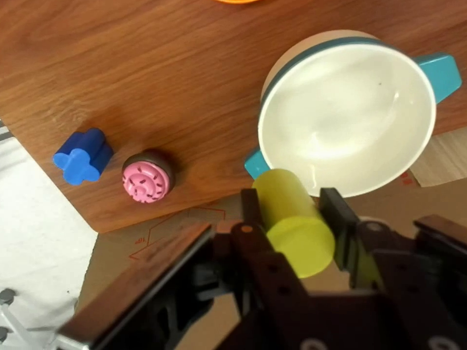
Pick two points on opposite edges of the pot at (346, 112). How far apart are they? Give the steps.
True size ≈ 12.5 cm
Edge pixels: (260, 98), (432, 133)
Size in the image = √((432 - 260)² + (133 - 98)²) = 176 px
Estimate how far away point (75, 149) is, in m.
0.316
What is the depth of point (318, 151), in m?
0.327
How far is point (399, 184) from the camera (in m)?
0.339
